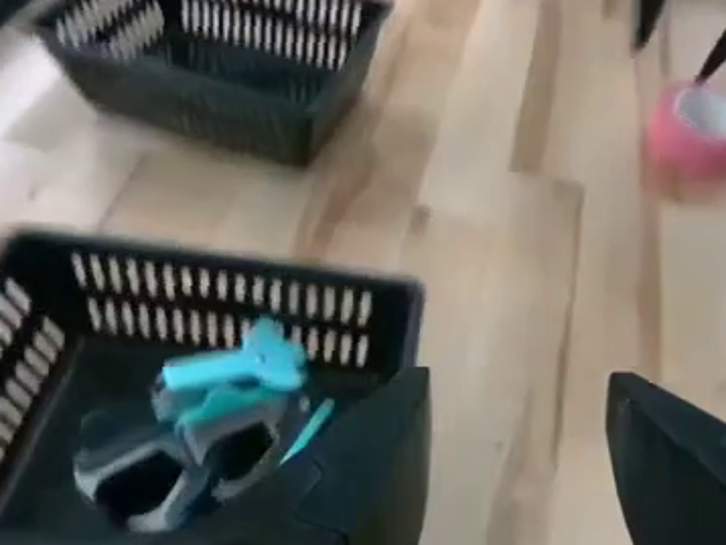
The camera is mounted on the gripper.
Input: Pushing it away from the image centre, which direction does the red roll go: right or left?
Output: right
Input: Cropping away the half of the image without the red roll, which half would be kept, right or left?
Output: right
